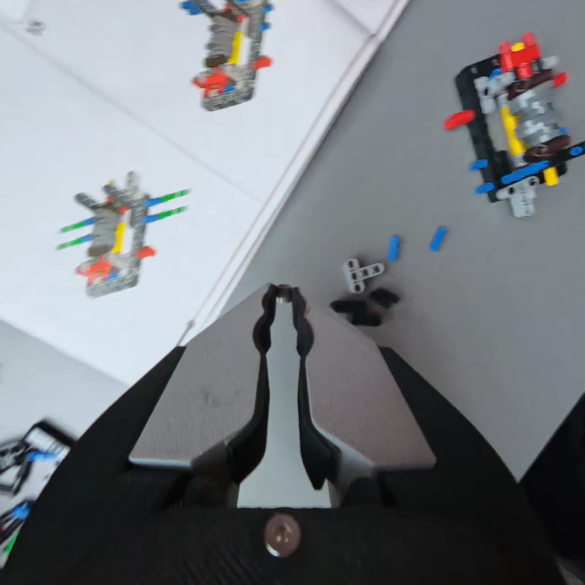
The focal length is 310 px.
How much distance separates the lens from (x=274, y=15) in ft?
0.65

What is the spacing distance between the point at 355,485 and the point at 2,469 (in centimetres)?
23.1

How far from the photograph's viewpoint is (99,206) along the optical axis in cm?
19.0

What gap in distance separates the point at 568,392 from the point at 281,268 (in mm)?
238

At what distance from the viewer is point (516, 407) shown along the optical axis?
23.0 centimetres

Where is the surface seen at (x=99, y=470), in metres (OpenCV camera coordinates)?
(-0.039, 0.036, 0.059)

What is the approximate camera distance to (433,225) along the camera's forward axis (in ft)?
0.73

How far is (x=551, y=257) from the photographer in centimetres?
23.5

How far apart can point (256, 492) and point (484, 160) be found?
0.27 m

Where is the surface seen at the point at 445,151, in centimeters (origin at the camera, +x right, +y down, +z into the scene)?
(10.4, -9.5, 22.4)

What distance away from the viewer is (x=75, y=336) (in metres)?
0.19

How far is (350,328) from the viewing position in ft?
0.34

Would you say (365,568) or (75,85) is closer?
(365,568)

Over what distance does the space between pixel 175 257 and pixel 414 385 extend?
0.532ft

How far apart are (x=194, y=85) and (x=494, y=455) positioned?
22.9 centimetres

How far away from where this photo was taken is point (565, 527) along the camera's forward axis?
0.31 m

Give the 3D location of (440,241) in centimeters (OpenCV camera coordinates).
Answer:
(10.0, -3.3, 21.7)

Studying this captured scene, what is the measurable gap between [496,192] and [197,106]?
202mm

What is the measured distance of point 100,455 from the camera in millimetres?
62
